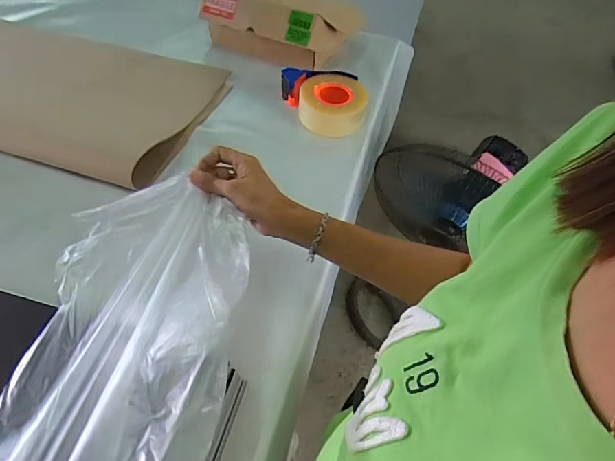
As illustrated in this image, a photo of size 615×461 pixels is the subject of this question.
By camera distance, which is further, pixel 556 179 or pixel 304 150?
pixel 304 150

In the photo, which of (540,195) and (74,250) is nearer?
(540,195)

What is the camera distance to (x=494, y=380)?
216 mm

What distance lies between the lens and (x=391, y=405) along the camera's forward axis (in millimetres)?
269

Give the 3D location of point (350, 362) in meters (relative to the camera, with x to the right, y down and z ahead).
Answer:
(0.152, 0.460, 1.464)

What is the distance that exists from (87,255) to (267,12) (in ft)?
2.420

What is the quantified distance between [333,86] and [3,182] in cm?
60.9

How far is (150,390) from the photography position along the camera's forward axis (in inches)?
13.19

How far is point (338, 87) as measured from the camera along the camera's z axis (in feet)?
2.779

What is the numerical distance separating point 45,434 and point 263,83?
81.0cm

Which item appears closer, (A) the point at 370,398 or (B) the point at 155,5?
(A) the point at 370,398

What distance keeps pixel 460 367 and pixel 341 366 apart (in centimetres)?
127.4

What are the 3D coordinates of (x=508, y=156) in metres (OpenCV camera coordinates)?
(0.446, -0.163, 0.919)

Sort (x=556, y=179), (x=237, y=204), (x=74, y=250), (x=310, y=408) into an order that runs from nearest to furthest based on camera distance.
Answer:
(x=556, y=179) → (x=74, y=250) → (x=237, y=204) → (x=310, y=408)

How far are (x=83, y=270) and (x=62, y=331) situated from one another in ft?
0.176

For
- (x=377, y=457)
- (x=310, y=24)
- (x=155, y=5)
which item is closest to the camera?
(x=377, y=457)

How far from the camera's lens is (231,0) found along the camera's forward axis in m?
0.919

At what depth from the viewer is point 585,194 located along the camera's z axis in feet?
0.680

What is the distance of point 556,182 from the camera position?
0.231 m

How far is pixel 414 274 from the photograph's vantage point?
44.8cm

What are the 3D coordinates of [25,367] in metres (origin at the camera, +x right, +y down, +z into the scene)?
(-0.196, 0.095, 0.299)

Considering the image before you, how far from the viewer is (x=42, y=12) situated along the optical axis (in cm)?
107.6

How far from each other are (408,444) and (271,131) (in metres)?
0.678
